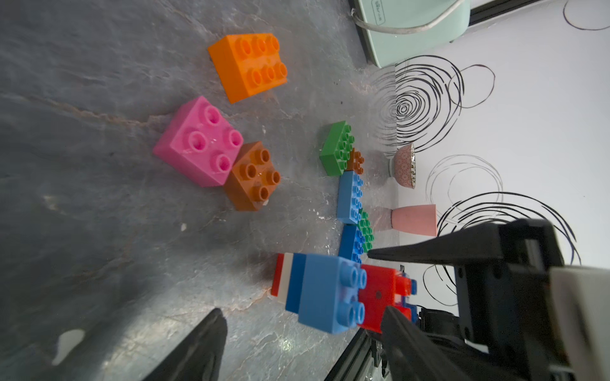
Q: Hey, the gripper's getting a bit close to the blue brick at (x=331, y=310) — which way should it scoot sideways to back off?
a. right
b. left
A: b.
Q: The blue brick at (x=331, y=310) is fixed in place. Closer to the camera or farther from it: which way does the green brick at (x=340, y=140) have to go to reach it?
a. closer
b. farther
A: a.
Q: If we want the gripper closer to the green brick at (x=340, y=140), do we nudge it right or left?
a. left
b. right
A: b.
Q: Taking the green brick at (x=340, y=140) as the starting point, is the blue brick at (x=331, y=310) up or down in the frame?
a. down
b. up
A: a.
